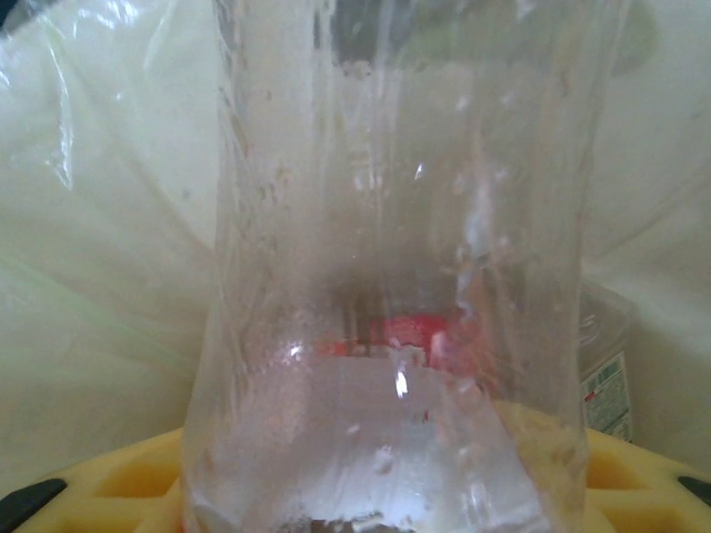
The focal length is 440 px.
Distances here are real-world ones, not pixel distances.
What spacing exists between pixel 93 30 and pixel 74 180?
4.3 cm

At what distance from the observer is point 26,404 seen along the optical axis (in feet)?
0.449

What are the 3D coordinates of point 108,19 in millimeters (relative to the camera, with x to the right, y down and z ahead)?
(-63, -64, 111)

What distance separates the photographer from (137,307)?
6.52 inches

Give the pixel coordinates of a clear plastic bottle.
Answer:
(400,278)

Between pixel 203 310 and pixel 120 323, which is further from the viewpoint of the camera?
pixel 203 310

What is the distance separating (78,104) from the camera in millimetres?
119

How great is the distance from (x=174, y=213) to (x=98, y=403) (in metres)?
0.074

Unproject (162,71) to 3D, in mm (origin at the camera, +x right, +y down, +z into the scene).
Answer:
(-55, -57, 123)

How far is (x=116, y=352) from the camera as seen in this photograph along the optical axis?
16.2cm

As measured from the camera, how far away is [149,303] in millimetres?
169

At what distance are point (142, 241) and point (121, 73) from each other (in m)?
0.059

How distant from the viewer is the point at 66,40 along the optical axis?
110 millimetres

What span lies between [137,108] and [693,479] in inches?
5.96

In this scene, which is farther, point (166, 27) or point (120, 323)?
point (120, 323)

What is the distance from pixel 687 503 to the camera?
0.056m

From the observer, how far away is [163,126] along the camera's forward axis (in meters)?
0.136

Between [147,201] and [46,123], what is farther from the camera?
[147,201]
